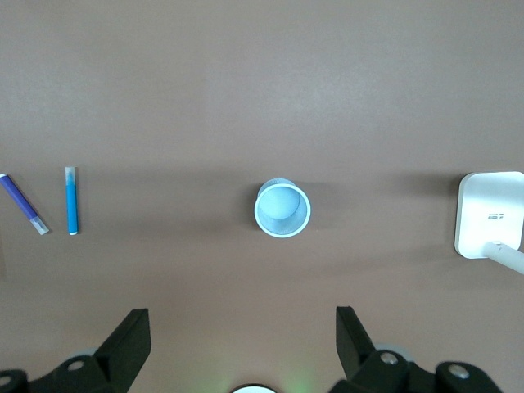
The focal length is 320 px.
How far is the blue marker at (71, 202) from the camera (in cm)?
61.6
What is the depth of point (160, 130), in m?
0.577
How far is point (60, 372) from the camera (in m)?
0.100
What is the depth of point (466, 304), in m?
0.653
